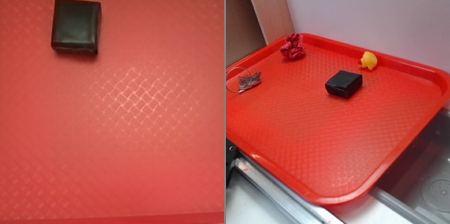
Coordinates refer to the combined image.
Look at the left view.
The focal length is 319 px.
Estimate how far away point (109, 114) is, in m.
0.299
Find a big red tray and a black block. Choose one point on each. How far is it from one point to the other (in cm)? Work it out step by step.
Big red tray: at (134, 174), depth: about 29.5 cm
Black block: at (76, 23), depth: about 28.4 cm
Difference across the image: about 14.6 cm
Depth difference = 29.5 - 28.4 = 1.1 cm
Distance = sqrt(difference across the image^2 + depth difference^2) = sqrt(14.6^2 + 1.1^2) = 14.6 cm
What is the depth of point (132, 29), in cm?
30.6
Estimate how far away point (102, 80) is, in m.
0.301
